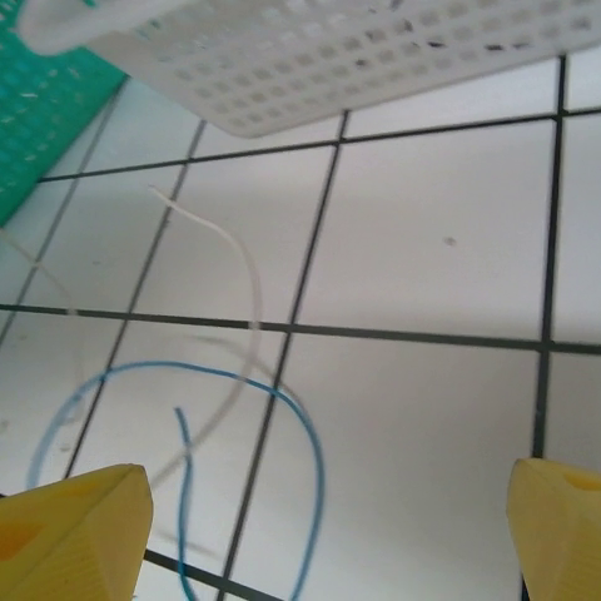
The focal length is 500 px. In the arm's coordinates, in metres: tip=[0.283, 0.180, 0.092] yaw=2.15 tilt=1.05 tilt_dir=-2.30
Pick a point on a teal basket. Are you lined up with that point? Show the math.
Teal basket: pixel (1, 109)
Spot straight below the gripper: (432, 528)
Gap right in the picture ≈ -0.225 m
Gap up in the picture ≈ 0.245 m
Picture right, in the arm's axes = (cos(yaw), sin(yaw)) = (cos(2.15), sin(2.15)) = (-0.547, 0.837)
Picture up, in the arm's axes = (-sin(yaw), cos(yaw)) = (-0.837, -0.547)
Move = gap right × picture right + gap up × picture up = -0.225 × (-0.547, 0.837) + 0.245 × (-0.837, -0.547) = (-0.082, -0.322) m
Target = tip + move = (0.283, 0.180) + (-0.082, -0.322) = (0.201, -0.142) m
Length of the move = √((-0.082)² + (-0.322)²) = 0.332 m
Lined up (within 0.02 m)? 0.332 ≥ 0.02, so no
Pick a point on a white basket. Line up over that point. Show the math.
White basket: pixel (261, 68)
Spot straight below the gripper: (432, 528)
Gap right in the picture ≈ -0.036 m
Gap up in the picture ≈ 0.175 m
Picture right, in the arm's axes = (cos(yaw), sin(yaw)) = (cos(2.15), sin(2.15)) = (-0.547, 0.837)
Picture up, in the arm's axes = (-sin(yaw), cos(yaw)) = (-0.837, -0.547)
Move = gap right × picture right + gap up × picture up = -0.036 × (-0.547, 0.837) + 0.175 × (-0.837, -0.547) = (-0.127, -0.126) m
Target = tip + move = (0.283, 0.180) + (-0.127, -0.126) = (0.156, 0.054) m
Length of the move = √((-0.127)² + (-0.126)²) = 0.179 m
Already lined up (within 0.02 m)? 0.179 ≥ 0.02, so no
